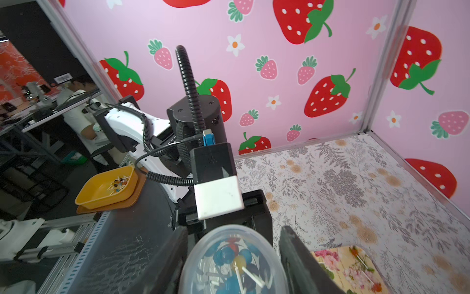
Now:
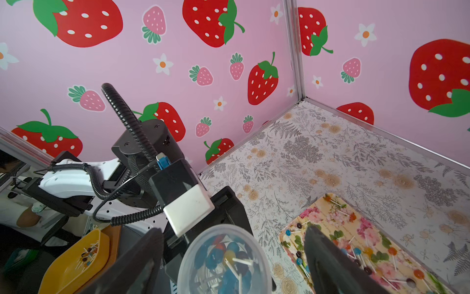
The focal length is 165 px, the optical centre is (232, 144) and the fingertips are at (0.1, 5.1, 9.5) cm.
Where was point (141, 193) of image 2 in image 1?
[178, 160]
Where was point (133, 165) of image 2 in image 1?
[179, 132]
